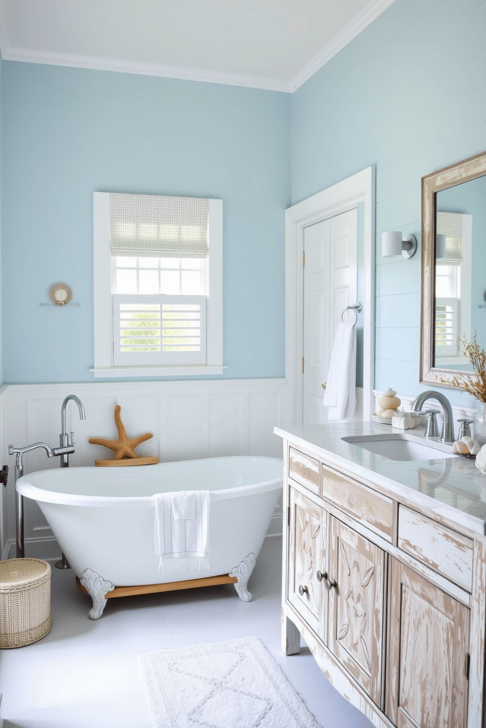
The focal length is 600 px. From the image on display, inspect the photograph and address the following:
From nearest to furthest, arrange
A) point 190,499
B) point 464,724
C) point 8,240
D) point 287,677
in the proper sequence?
point 464,724 → point 287,677 → point 190,499 → point 8,240

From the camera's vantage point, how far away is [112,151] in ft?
12.0

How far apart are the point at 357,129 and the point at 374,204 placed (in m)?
0.46

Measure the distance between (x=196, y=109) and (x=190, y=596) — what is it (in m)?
2.90

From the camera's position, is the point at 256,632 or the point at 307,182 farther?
the point at 307,182

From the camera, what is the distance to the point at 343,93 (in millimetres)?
3246

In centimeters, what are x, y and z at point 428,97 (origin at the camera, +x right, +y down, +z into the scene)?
(77, -111, 250)

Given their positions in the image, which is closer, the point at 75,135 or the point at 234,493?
the point at 234,493

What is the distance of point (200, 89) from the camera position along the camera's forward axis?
3795mm

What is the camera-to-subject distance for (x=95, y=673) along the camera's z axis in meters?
2.41

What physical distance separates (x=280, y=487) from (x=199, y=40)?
96.8 inches

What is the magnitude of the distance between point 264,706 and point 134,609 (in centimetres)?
102

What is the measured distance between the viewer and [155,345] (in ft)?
12.4

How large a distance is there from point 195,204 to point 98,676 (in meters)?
2.68

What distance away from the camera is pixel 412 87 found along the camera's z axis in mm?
2613

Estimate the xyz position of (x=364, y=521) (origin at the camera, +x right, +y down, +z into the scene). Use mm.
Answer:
(372, 483, 1850)

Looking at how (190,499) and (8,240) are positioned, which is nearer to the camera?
(190,499)

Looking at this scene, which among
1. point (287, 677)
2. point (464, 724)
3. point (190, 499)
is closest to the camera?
point (464, 724)

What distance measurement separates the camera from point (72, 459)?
144 inches

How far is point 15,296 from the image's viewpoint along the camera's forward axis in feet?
11.6

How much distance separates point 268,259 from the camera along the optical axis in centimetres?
400

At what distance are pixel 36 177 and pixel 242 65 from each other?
1411 mm

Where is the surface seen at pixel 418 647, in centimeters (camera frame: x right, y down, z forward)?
(46, 74, 158)
